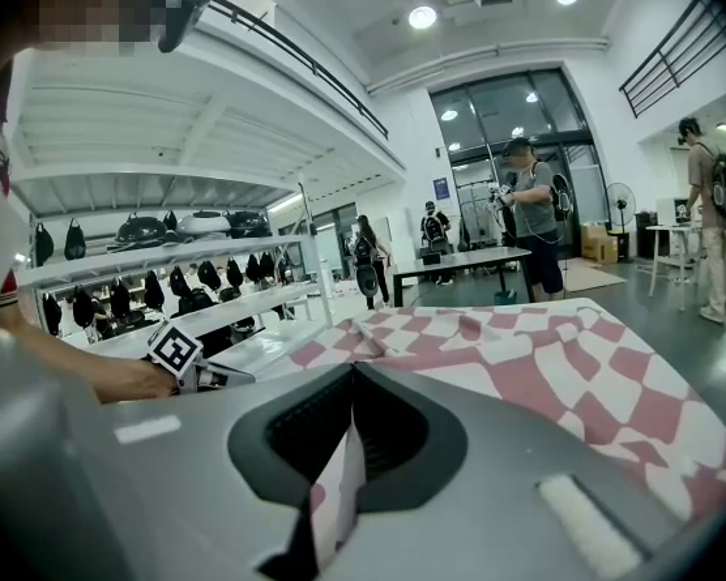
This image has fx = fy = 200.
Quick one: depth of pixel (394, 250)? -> 4.22 metres
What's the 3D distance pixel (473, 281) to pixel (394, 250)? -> 1.74 metres
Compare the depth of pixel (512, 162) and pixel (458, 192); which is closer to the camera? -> pixel (512, 162)
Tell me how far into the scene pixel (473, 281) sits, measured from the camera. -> 3.48 metres
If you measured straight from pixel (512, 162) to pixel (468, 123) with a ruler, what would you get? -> 3.65 metres
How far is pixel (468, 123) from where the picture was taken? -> 3.32 metres
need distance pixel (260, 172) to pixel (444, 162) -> 3.77 metres
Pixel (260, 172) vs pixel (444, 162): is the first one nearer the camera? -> yes
